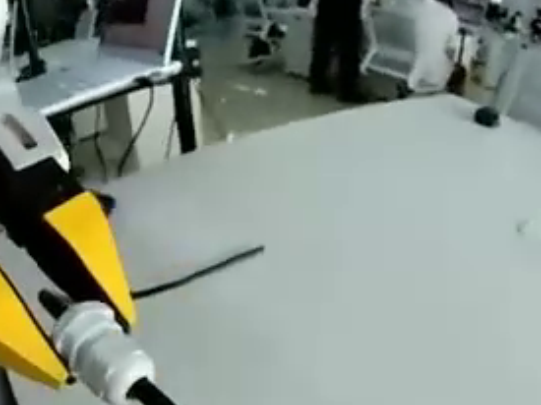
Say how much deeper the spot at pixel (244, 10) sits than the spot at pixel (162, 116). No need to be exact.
Approx. 2.4 m.
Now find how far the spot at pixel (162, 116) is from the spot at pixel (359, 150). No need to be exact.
Approx. 1.5 m.
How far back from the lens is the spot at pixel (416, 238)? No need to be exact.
Approx. 0.5 m.
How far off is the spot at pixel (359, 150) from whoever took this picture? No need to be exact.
Approx. 0.7 m.
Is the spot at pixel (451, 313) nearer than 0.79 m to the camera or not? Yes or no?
Yes.
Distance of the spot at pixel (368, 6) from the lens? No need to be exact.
Approx. 3.0 m.
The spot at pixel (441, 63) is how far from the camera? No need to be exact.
Approx. 2.8 m.
